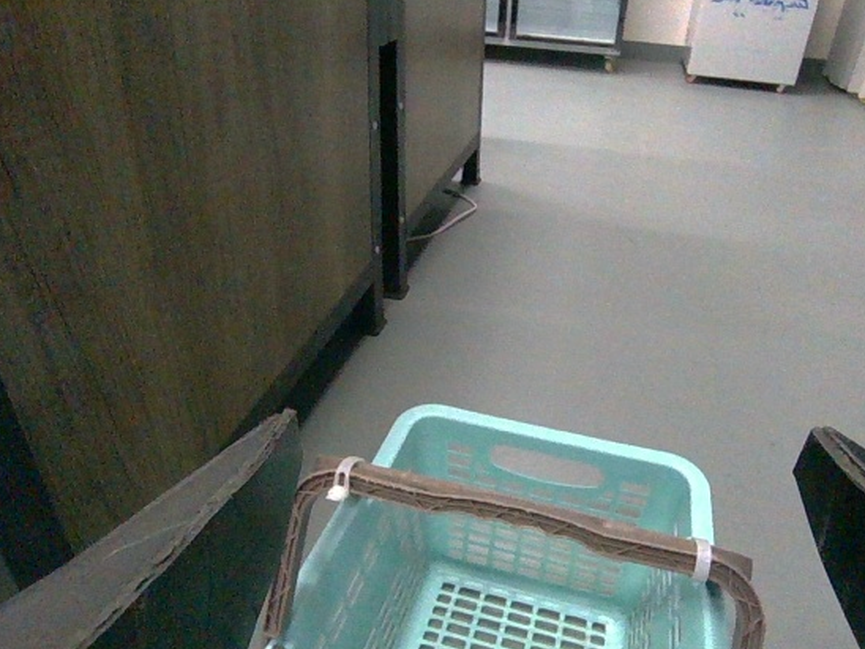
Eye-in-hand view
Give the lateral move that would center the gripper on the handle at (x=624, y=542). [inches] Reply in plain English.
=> Measured sideways from the fingers, the position of the handle at (x=624, y=542) is 2.7 inches right.
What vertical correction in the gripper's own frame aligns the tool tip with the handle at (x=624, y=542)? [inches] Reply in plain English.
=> The up/down offset of the handle at (x=624, y=542) from the tool axis, in the gripper frame, is 9.3 inches down.
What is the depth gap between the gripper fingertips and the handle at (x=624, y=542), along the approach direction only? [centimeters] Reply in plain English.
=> In the gripper's forward direction, the gap from the tips to the handle at (x=624, y=542) measures 17.4 centimeters.
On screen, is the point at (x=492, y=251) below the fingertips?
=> No.
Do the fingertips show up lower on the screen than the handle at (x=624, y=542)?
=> No.
